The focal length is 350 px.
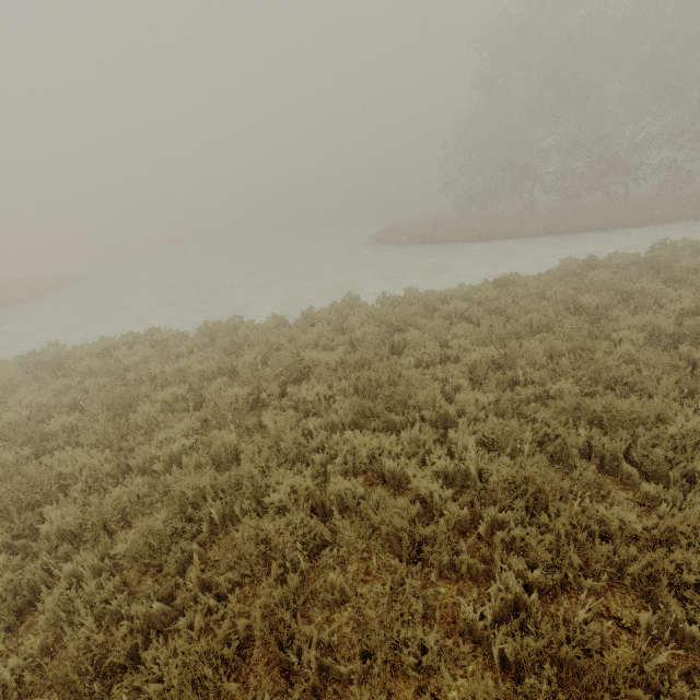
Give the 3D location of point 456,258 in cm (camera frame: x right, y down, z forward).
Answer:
(609, -521, 1998)

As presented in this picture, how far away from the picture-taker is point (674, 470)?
3.92m

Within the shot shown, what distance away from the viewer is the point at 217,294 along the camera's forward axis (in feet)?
63.4

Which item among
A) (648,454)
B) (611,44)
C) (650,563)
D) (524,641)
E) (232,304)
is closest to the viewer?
(524,641)

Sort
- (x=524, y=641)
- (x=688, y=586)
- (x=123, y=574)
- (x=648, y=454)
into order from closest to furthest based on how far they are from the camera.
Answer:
(x=524, y=641)
(x=688, y=586)
(x=123, y=574)
(x=648, y=454)

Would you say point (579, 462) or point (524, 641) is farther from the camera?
point (579, 462)

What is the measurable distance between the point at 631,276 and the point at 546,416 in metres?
8.11

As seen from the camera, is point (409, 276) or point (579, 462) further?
point (409, 276)

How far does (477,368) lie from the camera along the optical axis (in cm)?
653

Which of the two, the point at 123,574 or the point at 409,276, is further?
the point at 409,276

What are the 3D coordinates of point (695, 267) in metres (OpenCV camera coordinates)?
(10.30, -2.46, 10.45)

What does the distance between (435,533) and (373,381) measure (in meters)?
3.00

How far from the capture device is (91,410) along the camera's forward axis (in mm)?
6625

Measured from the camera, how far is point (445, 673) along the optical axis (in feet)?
7.87

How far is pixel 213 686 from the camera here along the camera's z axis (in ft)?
8.76

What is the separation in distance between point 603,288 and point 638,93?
26.9 meters

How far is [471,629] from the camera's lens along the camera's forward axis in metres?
2.86

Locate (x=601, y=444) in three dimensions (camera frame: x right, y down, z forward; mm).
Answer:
(3056, 1152, 4262)

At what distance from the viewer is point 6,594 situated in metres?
3.42

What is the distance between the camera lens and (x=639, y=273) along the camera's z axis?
10.9 meters
